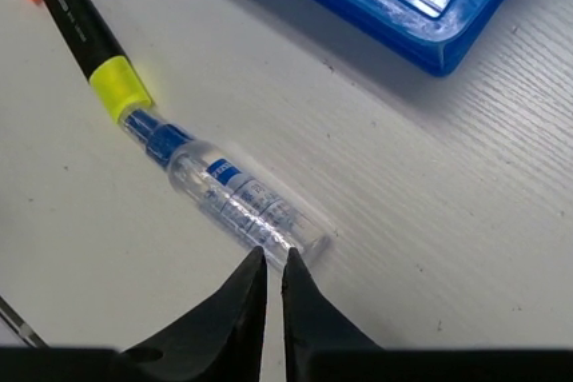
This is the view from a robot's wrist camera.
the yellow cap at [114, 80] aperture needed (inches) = 1.0
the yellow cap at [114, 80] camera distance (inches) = 11.7
